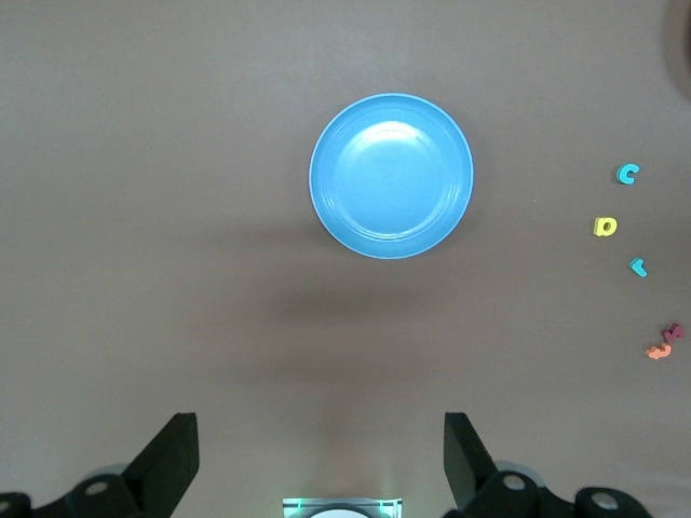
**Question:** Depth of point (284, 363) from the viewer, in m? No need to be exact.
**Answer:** approximately 0.60 m

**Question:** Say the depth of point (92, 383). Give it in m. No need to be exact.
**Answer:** approximately 0.61 m

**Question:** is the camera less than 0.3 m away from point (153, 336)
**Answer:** no

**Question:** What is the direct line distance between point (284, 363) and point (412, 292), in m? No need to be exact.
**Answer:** approximately 0.21 m

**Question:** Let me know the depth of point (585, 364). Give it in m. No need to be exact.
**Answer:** approximately 0.60 m

